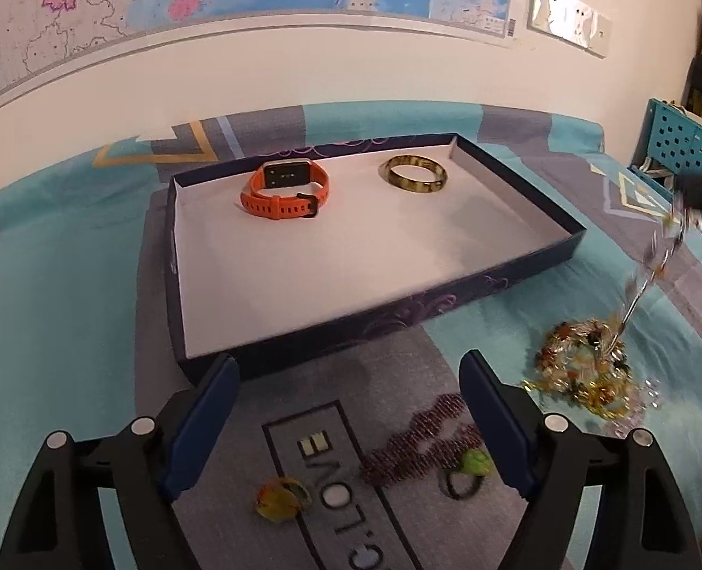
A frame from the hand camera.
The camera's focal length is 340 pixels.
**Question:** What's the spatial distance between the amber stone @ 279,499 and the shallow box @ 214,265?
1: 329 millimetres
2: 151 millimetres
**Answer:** 2

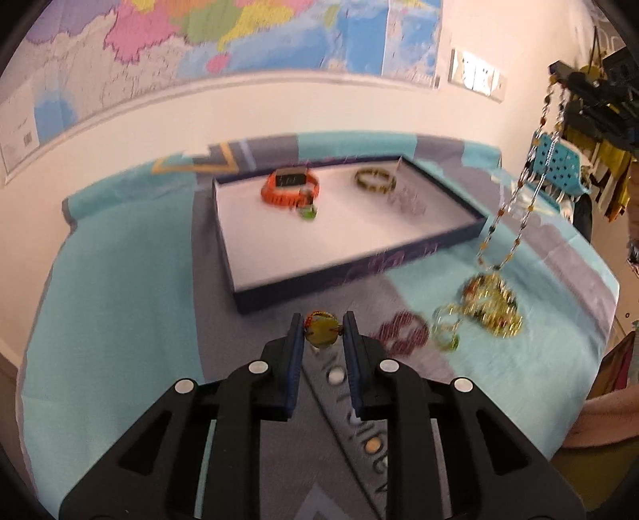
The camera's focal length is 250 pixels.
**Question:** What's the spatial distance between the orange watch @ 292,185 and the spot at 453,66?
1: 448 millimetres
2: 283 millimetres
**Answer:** 1

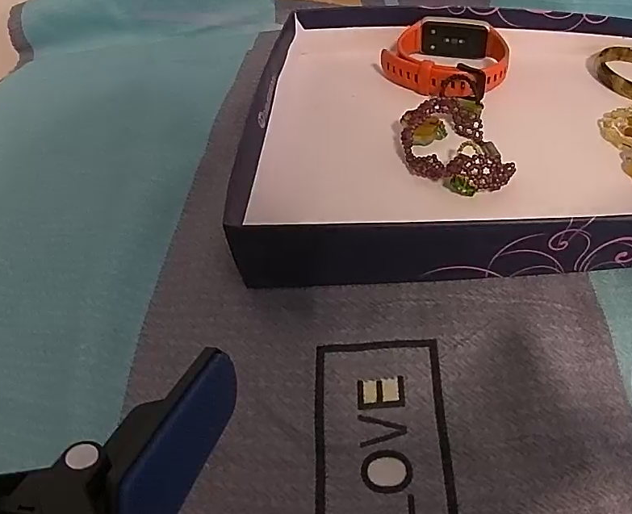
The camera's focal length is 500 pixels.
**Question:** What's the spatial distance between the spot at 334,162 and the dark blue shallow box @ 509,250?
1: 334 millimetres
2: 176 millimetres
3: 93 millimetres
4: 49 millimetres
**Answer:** 3

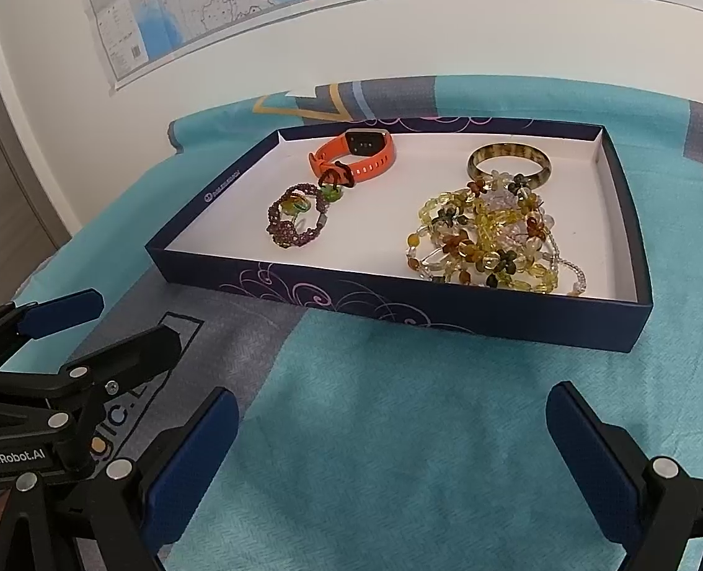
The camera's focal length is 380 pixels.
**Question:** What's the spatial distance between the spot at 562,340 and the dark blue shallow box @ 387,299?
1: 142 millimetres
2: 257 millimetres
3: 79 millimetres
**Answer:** 3

